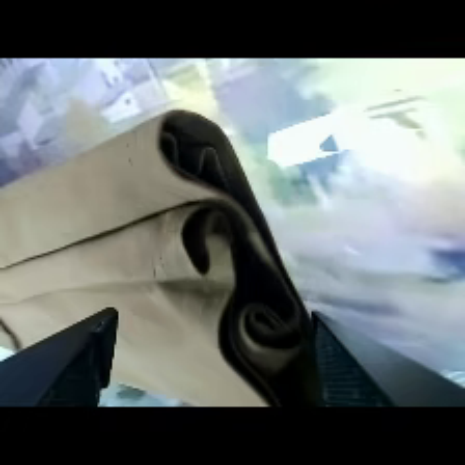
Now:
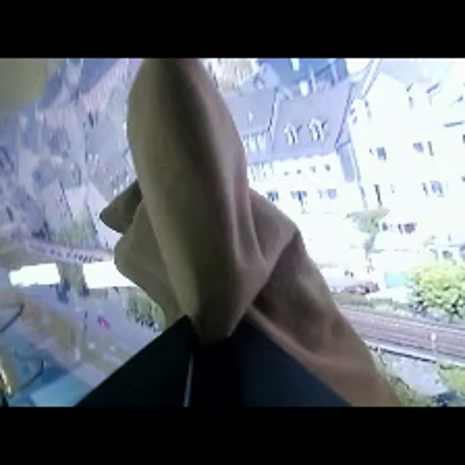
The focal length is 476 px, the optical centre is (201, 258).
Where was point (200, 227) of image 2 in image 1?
out of view
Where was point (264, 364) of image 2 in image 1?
on the gripper
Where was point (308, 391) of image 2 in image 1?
on the gripper
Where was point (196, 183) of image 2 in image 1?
out of view
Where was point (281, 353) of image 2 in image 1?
on the gripper
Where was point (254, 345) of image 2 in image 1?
on the gripper
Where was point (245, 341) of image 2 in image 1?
on the gripper
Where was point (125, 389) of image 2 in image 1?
on the gripper
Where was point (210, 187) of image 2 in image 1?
out of view
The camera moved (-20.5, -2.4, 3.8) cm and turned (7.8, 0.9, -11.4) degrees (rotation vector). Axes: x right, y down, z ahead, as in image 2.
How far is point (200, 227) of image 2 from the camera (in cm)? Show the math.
In image 1: out of view, so can't triangulate
Depth ≈ 17.9 cm
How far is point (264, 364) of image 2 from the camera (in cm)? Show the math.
In image 1: it moves with the camera, so can't triangulate
Depth ≈ 12.0 cm
